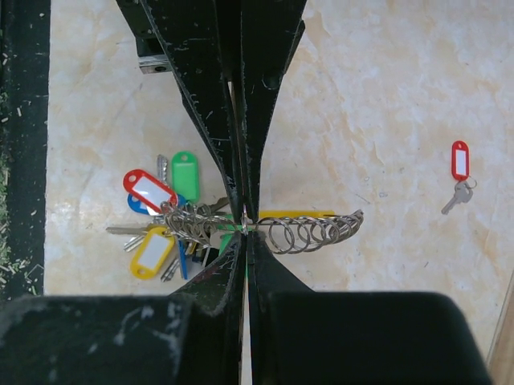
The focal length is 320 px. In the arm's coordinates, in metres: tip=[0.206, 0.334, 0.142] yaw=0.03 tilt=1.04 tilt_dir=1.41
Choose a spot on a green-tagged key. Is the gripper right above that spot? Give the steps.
Green-tagged key: at (185, 164)
Spot straight below the gripper: (203, 237)
Gap right in the image: about -0.018 m
Gap up in the image: about 0.063 m
Image right, in the arm's axes = (cos(yaw), sin(yaw)) = (cos(0.03), sin(0.03)) = (1.000, 0.030)
Image up, in the arm's axes = (-sin(yaw), cos(yaw)) = (-0.030, 1.000)
Move = gap right * image right + gap up * image up = -0.018 * (1.000, 0.030) + 0.063 * (-0.030, 1.000) = (-0.020, 0.062) m
Target = tip + move = (0.206, 0.334) + (-0.020, 0.062) = (0.186, 0.396) m
Distance to move = sqrt((-0.020)^2 + 0.062^2) = 0.065 m
Lined up (within 0.02 m)? 0.065 >= 0.02, so no
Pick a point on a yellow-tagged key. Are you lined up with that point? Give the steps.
Yellow-tagged key: at (150, 256)
Spot straight below the gripper: (203, 237)
Gap right in the image: about -0.042 m
Gap up in the image: about -0.016 m
Image right, in the arm's axes = (cos(yaw), sin(yaw)) = (cos(0.03), sin(0.03)) = (1.000, 0.030)
Image up, in the arm's axes = (-sin(yaw), cos(yaw)) = (-0.030, 1.000)
Move = gap right * image right + gap up * image up = -0.042 * (1.000, 0.030) + (-0.016) * (-0.030, 1.000) = (-0.042, -0.017) m
Target = tip + move = (0.206, 0.334) + (-0.042, -0.017) = (0.164, 0.317) m
Distance to move = sqrt((-0.042)^2 + (-0.017)^2) = 0.045 m
Lined up (within 0.02 m)? 0.045 >= 0.02, so no
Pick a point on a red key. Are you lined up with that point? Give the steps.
Red key: at (140, 184)
Spot straight below the gripper: (203, 237)
Gap right in the image: about -0.054 m
Gap up in the image: about 0.043 m
Image right, in the arm's axes = (cos(yaw), sin(yaw)) = (cos(0.03), sin(0.03)) = (1.000, 0.030)
Image up, in the arm's axes = (-sin(yaw), cos(yaw)) = (-0.030, 1.000)
Move = gap right * image right + gap up * image up = -0.054 * (1.000, 0.030) + 0.043 * (-0.030, 1.000) = (-0.055, 0.041) m
Target = tip + move = (0.206, 0.334) + (-0.055, 0.041) = (0.151, 0.375) m
Distance to move = sqrt((-0.055)^2 + 0.041^2) = 0.069 m
Lined up (within 0.02 m)? 0.069 >= 0.02, so no
